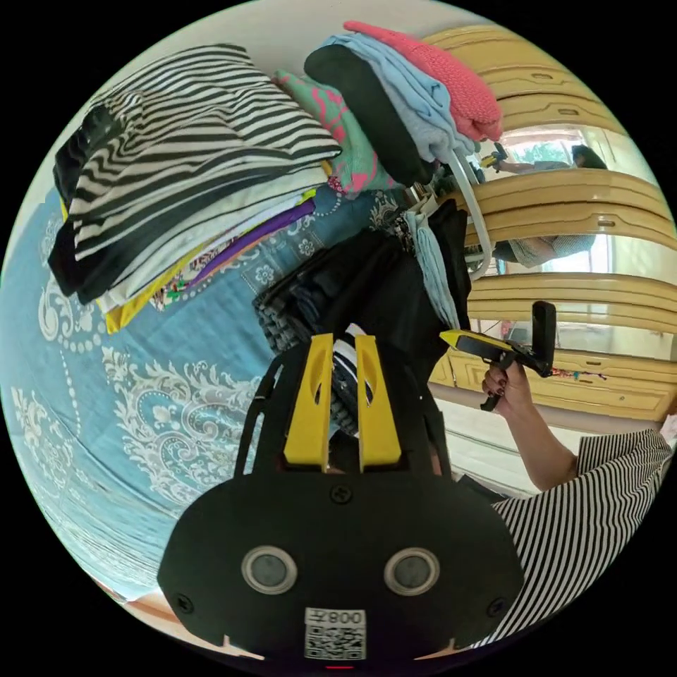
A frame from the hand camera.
the surface at (x=265, y=249) camera range: 43 cm
the surface at (x=287, y=449) z-depth: 6 cm
distance from camera to the surface at (x=431, y=491): 5 cm
distance from camera to the surface at (x=168, y=407): 34 cm
foreground pick, the surface at (x=209, y=309) vs the surface at (x=318, y=512): The surface at (x=318, y=512)
